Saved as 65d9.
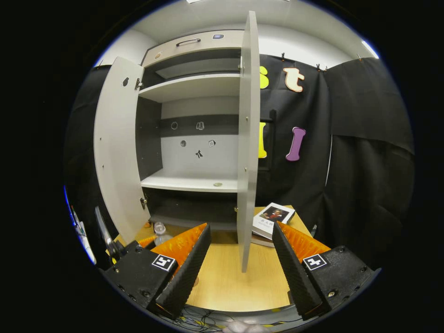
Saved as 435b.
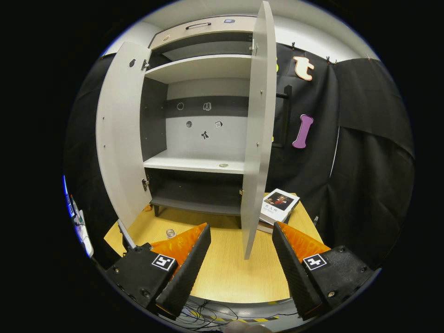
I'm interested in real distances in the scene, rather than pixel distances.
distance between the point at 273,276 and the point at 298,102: 1176 millimetres
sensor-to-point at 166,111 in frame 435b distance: 652 millimetres
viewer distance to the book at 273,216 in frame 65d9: 594 millimetres
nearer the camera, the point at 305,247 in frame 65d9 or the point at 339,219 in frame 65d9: the point at 305,247 in frame 65d9
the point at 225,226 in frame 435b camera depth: 597 millimetres
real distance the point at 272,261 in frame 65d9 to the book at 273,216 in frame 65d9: 256 millimetres
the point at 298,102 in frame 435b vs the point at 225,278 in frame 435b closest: the point at 225,278 in frame 435b
